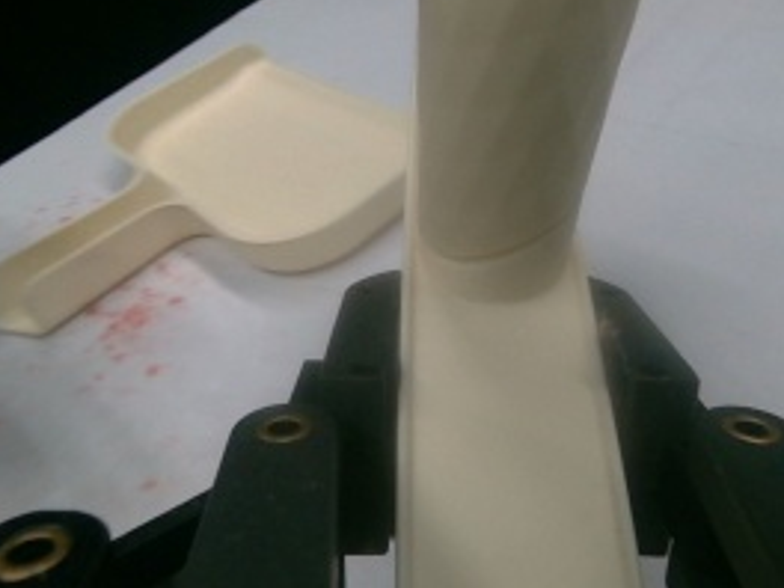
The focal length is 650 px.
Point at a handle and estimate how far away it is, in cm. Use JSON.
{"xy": [57, 274], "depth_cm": 23.7}
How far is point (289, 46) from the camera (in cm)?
37.3
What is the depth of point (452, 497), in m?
0.076
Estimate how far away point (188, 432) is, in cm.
19.9
